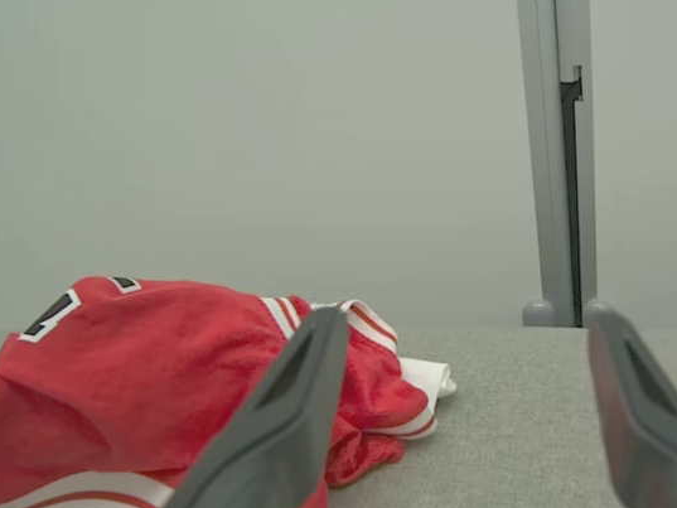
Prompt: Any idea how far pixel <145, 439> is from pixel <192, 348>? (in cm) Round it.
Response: about 4cm

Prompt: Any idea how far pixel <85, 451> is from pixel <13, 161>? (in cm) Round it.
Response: about 81cm

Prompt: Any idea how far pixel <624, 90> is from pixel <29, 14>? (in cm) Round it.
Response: about 70cm

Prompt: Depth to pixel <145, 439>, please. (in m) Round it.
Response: about 0.24m

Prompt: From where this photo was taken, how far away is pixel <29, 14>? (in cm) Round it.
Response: about 84cm

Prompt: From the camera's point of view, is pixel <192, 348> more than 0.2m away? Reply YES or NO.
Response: YES

